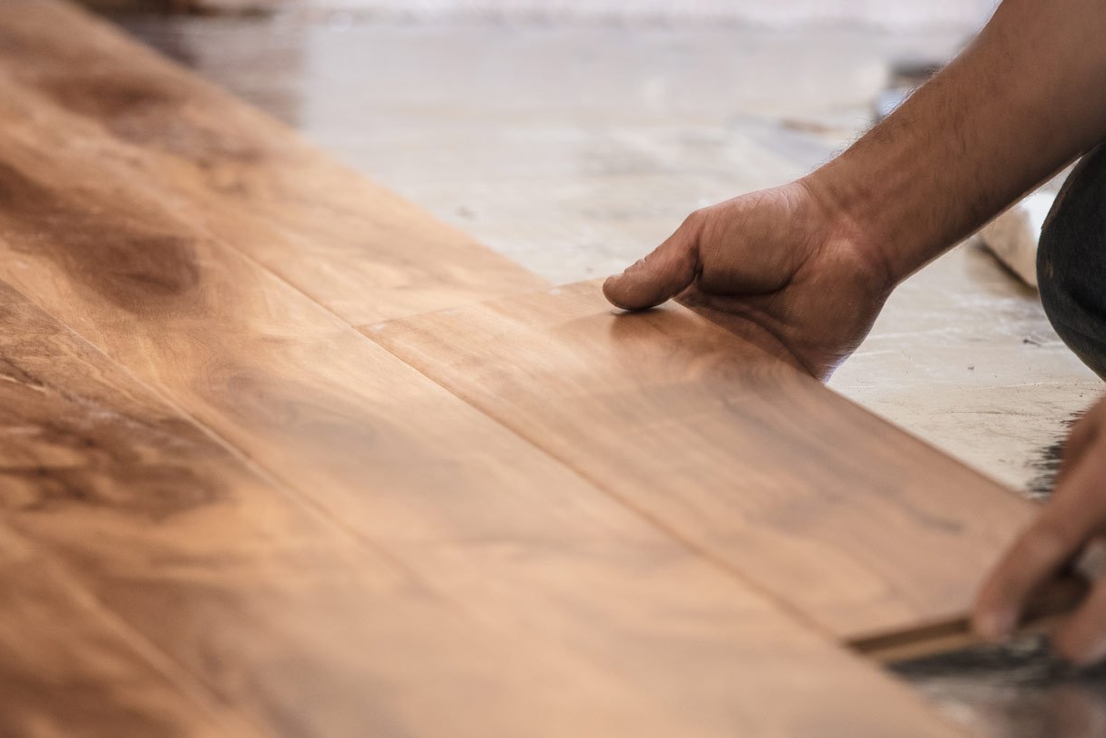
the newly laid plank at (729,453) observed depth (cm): 125
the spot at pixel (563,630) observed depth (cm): 110
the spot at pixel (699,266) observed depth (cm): 144
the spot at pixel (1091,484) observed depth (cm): 109
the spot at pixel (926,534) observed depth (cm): 119
